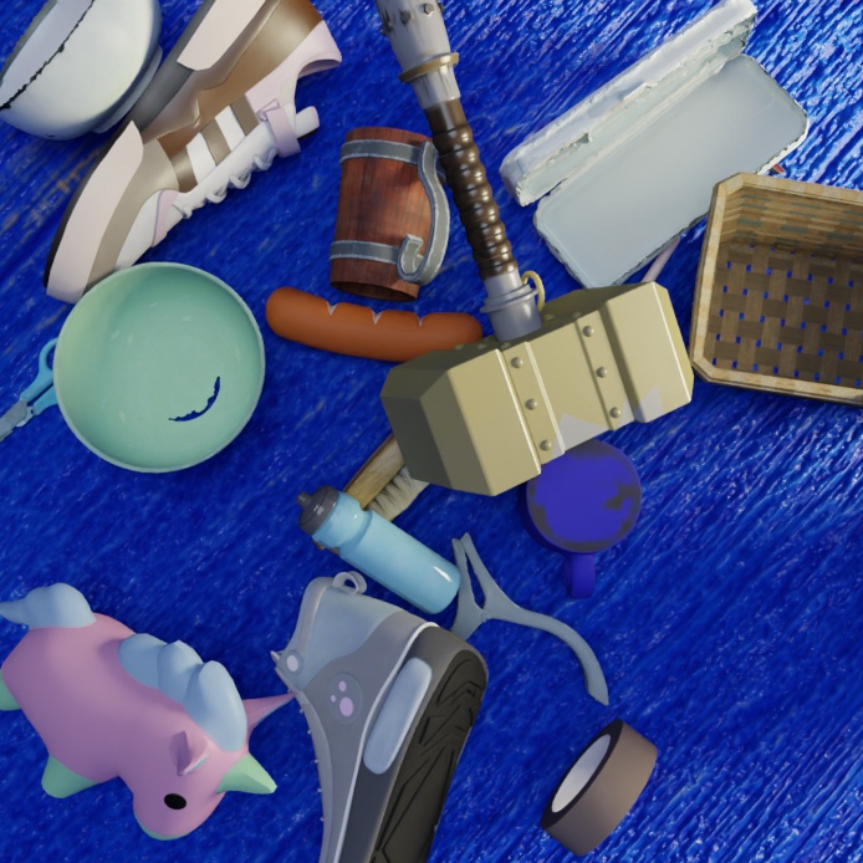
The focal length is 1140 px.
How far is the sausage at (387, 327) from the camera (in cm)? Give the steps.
Endpoints: (265, 305), (482, 338)
Physical size ~ 16.4 cm
Size in the image = sqrt((482 - 265)**2 + (338 - 305)**2) = 219 px
Depth = focal length * physical size / size in the image = 1140 * 16.4 / 219 = 85.4 cm
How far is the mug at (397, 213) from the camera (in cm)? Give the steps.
Endpoints: (389, 127), (389, 300)
Physical size ~ 12.6 cm
Size in the image = 300 - 127 = 173 px
Depth = focal length * physical size / size in the image = 1140 * 12.6 / 173 = 83.0 cm
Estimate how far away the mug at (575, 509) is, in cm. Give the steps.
Endpoints: (528, 481), (593, 592)
Physical size ~ 9.2 cm
Size in the image = sqrt((593 - 528)**2 + (592 - 481)**2) = 129 px
Depth = focal length * physical size / size in the image = 1140 * 9.2 / 129 = 81.3 cm
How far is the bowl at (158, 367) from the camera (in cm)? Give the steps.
Endpoints: (51, 367), (265, 367)
Physical size ~ 15.7 cm
Size in the image = 265 - 51 = 214 px
Depth = focal length * physical size / size in the image = 1140 * 15.7 / 214 = 83.6 cm
